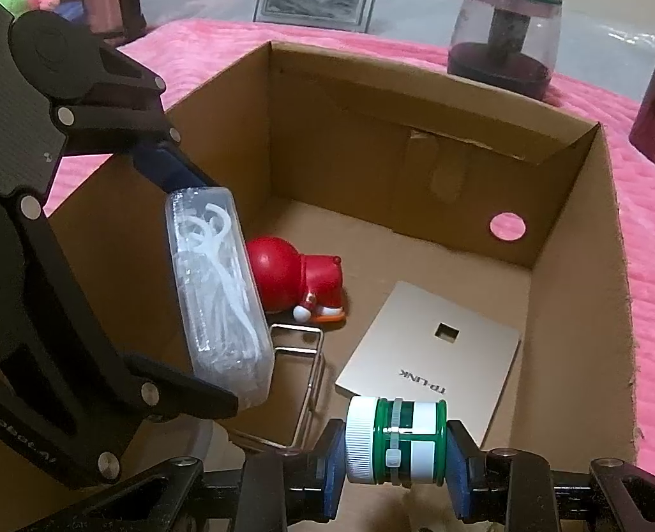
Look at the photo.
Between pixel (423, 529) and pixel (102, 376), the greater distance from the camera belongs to pixel (423, 529).
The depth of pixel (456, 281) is 13 in.
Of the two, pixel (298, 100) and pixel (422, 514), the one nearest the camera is pixel (422, 514).
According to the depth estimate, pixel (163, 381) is 5 in from the camera.
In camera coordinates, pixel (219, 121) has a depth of 10 in.
